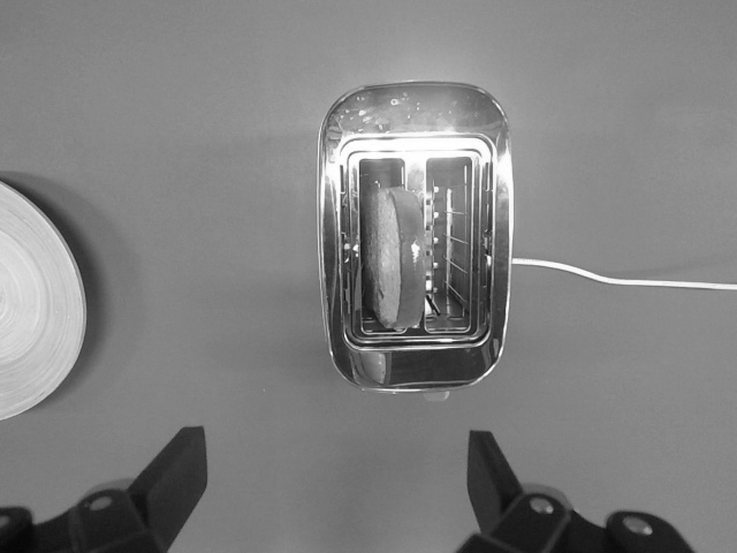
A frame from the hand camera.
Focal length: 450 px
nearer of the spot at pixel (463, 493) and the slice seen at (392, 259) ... the slice seen at (392, 259)
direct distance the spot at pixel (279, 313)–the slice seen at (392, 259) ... 26.9 centimeters
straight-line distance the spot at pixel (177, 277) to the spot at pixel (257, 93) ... 23.7 centimeters
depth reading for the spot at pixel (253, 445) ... 57.8 centimeters
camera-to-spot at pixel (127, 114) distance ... 51.0 centimeters
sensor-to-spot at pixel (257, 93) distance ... 50.7 centimeters
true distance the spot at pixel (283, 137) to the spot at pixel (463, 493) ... 50.8 centimeters
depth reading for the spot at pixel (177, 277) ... 54.2 centimeters
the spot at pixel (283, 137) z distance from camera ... 51.5 centimeters
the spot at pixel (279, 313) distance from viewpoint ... 54.9 centimeters
